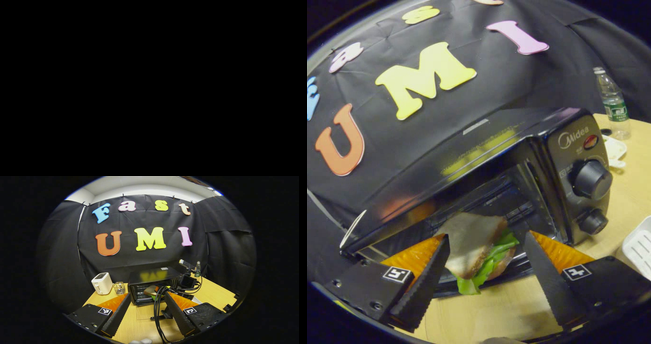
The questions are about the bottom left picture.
Q1. If you measured straight from the open oven at (152, 278) to the point at (141, 211) with a ruler, what would you get?
A1. Estimated: 790 mm.

Q2. Let me know the depth of the white toaster at (102, 283).
A2. Depth: 442 mm.

Q3. Estimate depth: the open oven at (152, 278).
A3. Roughly 382 mm from the viewpoint.

Q4. Please identify which of the sandwich at (151, 290) and the point at (123, 215) is nearest the camera.
A4. Should be the sandwich at (151, 290).

Q5. The point at (190, 256) is how far from the camera?
A5. Close to 822 mm.

Q6. What is the direct line distance between the white toaster at (102, 283) and the point at (190, 256)?
A6. Around 971 mm.

Q7. How far is the point at (174, 308) away from the sandwich at (151, 290)?
A7. I get 347 mm.

Q8. Which is closer to where the photo was taken from, the point at (141, 211) or the point at (174, 308)?
A8. Pretty sure it's the point at (174, 308).

